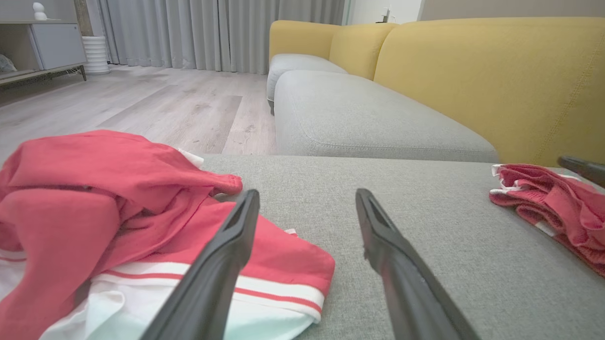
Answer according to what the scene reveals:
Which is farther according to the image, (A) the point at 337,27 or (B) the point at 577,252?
(A) the point at 337,27

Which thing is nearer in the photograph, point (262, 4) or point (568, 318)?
point (568, 318)

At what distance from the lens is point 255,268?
169mm

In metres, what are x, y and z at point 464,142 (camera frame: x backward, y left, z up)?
(-0.606, -0.415, 0.070)

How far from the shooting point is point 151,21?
298.2 centimetres

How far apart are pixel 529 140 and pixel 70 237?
86.4 cm

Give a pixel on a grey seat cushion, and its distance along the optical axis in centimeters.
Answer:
(376, 119), 63.5 centimeters

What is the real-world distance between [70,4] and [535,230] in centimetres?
357.3

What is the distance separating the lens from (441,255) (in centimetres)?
20.1

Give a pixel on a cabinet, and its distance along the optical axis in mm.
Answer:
[53, 44], 1834 mm

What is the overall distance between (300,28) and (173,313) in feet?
9.604

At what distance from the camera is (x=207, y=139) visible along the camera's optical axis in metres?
1.300

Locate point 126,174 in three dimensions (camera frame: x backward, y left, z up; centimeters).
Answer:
(-16.7, 12.2, -0.3)

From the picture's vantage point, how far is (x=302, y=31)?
2559mm

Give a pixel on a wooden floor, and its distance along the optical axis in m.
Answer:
(162, 104), 1.777 m

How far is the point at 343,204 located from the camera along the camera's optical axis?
10.09 inches

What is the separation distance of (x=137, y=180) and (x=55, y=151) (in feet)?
0.220

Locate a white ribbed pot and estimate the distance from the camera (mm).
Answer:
[96, 54], 2413 mm

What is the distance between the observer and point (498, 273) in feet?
0.614

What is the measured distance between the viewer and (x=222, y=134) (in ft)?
4.567
